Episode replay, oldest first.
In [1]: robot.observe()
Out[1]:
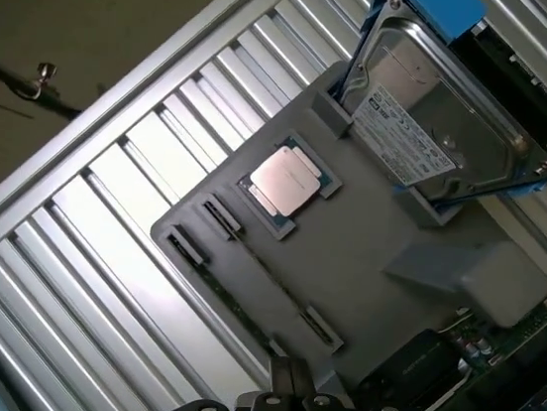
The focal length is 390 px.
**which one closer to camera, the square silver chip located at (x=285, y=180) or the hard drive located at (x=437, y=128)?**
The closer one is the hard drive.

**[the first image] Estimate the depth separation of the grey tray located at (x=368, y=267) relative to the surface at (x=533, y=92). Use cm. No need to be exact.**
Roughly 14 cm.

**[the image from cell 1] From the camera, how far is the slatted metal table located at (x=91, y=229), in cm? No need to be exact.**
It's 31 cm away.

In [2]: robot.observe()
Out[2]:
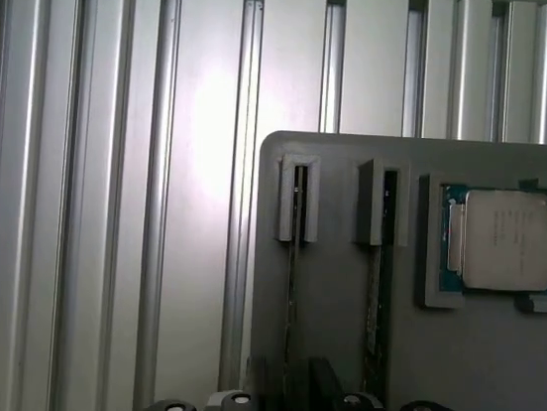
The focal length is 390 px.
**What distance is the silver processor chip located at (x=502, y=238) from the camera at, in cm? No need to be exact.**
It's 17 cm away.

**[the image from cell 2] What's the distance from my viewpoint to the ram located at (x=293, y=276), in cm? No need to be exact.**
17 cm from the camera.

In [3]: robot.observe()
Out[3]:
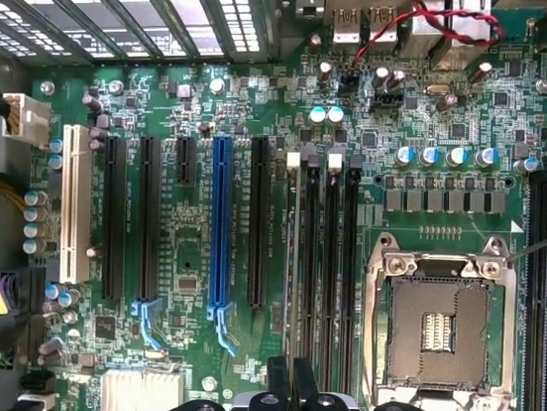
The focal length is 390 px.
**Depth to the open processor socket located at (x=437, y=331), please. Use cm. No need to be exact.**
Approximately 21 cm.

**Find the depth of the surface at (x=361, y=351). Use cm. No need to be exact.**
21 cm.

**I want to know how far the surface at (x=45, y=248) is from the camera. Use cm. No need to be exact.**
Around 22 cm.

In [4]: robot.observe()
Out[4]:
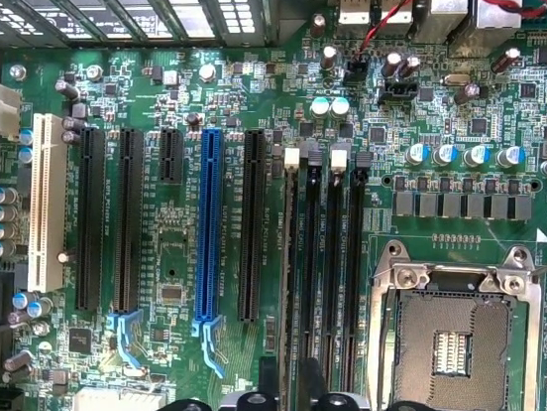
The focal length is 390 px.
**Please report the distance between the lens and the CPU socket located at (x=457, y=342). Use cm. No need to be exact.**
That's 18 cm.

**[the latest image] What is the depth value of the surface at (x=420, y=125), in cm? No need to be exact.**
The depth is 19 cm.

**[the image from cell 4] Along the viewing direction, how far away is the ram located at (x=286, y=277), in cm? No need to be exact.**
19 cm.

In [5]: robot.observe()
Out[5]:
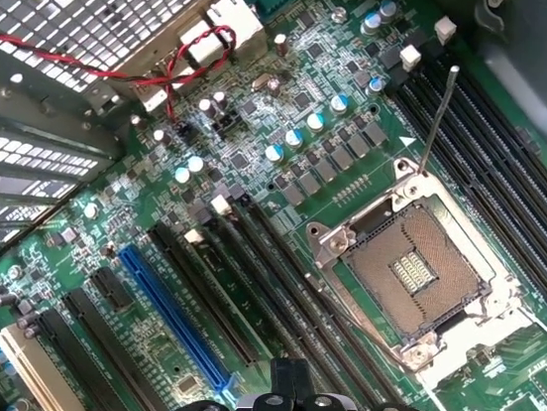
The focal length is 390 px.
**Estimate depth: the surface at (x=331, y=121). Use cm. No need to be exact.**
It's about 21 cm away.

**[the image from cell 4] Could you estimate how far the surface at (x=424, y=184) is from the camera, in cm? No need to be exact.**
Estimated at 19 cm.

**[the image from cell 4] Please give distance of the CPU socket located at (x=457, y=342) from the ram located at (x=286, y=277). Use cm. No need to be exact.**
I'd say 9 cm.

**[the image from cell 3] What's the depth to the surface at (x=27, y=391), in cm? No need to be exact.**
Estimated at 21 cm.

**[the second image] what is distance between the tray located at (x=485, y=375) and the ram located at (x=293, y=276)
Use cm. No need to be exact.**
I get 10 cm.

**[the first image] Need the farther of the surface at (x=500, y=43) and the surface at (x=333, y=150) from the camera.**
That would be the surface at (x=333, y=150).

